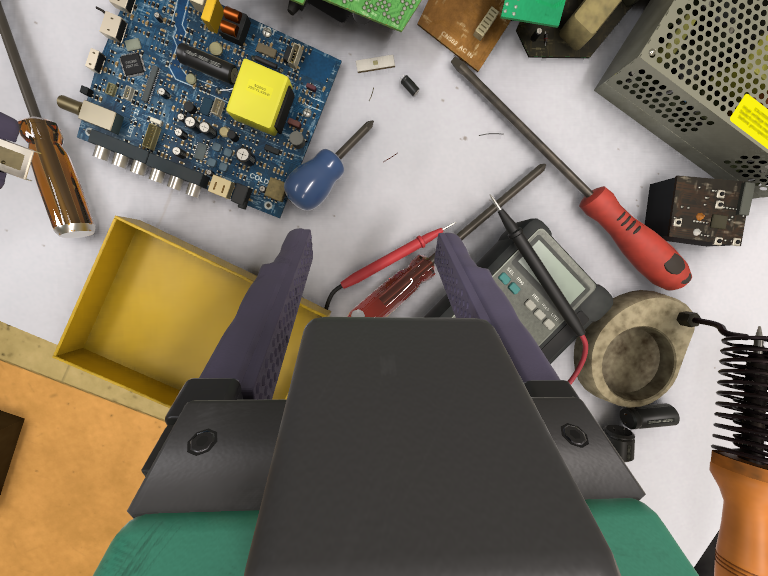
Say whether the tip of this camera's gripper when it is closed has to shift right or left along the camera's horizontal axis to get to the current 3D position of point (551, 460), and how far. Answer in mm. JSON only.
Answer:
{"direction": "right", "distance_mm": 22}

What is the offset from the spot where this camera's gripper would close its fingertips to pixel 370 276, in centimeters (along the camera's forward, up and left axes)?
(8.5, -1.3, 0.6)

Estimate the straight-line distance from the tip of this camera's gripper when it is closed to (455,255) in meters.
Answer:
0.045

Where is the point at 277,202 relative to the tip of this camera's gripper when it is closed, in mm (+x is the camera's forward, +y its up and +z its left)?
(71, 42, 75)

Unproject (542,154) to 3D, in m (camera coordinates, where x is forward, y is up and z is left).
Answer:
(0.252, 0.107, -0.126)

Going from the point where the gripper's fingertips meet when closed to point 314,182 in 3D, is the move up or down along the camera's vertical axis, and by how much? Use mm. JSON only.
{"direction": "up", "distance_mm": 50}

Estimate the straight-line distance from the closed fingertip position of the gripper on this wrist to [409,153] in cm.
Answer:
11.7

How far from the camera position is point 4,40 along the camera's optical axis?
0.701 ft

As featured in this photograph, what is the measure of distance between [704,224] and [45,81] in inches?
19.59

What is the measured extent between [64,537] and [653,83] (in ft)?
5.721

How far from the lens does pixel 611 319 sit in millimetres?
249

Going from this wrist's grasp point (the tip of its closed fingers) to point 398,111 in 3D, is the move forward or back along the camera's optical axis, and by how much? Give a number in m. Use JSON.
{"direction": "forward", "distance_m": 0.076}

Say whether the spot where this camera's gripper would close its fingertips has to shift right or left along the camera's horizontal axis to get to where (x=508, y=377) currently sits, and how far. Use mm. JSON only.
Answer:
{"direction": "right", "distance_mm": 21}

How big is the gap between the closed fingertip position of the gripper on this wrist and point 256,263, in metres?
0.124

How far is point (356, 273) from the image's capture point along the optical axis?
24.4cm

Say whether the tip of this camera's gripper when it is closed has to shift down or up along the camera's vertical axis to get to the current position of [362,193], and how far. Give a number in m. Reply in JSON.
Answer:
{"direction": "up", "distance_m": 0.051}

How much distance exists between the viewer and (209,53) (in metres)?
0.227

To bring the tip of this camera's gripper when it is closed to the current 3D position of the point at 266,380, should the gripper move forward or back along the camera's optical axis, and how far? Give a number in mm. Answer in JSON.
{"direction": "back", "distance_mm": 81}

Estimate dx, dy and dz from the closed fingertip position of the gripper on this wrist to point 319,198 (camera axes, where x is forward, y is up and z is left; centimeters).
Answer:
(5.8, 4.1, 4.1)

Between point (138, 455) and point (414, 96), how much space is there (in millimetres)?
1304
